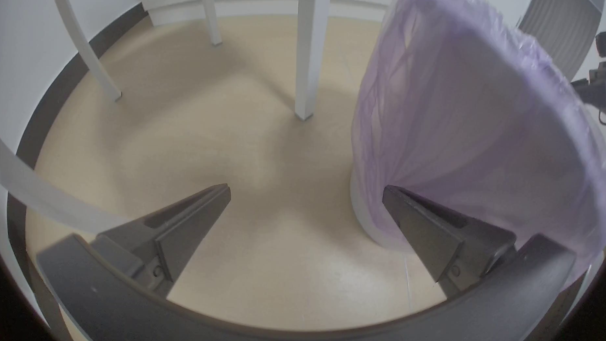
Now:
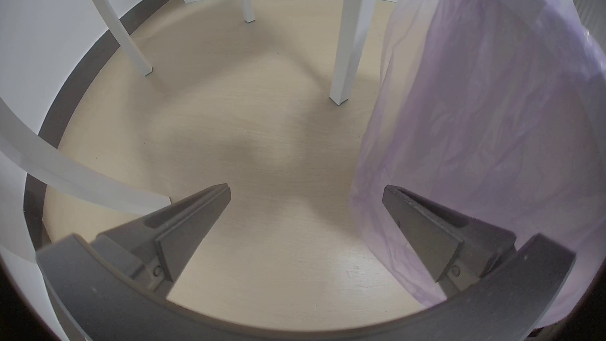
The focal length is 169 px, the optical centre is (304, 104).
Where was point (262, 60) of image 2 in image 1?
[229, 81]
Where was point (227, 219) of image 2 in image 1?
[204, 240]
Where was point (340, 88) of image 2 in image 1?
[303, 104]
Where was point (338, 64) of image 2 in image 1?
[299, 82]
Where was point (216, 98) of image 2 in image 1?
[186, 121]
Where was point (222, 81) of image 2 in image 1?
[190, 104]
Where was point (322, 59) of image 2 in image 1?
[287, 77]
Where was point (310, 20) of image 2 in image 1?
[274, 40]
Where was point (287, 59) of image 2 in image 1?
[254, 80]
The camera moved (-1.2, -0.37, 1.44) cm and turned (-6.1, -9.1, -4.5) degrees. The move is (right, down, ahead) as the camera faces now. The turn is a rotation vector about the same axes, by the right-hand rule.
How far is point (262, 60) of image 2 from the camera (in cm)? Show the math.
In image 1: (229, 81)
Lens distortion: small
Without the rotation = (229, 81) rotated by (6.1, 9.1, 4.5) degrees = (261, 59)
Parallax in x = 261 - 262 = -1 px, too small to triangulate
Depth ≈ 35.7 cm
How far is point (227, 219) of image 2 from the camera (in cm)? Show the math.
In image 1: (204, 240)
Lens distortion: too large to triangulate
Depth ≈ 18.4 cm
